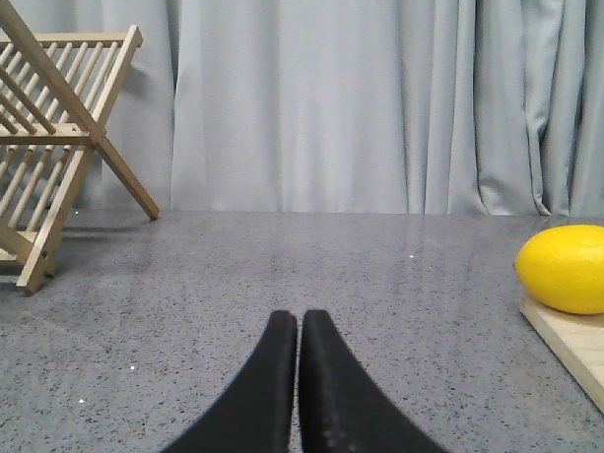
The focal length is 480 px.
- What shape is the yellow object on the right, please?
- Rounded, roughly oval
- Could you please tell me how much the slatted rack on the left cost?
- Sorry, the photo can't show that.
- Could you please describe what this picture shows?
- A speckled grey surface with a slatted wooden rack on the left, a yellow object on a pale board on the right, pale curtains behind, and a dark gripper at the bottom.
- How far back from the lens is the wooden dish rack at (43, 138)?
- It's about 0.541 metres away.
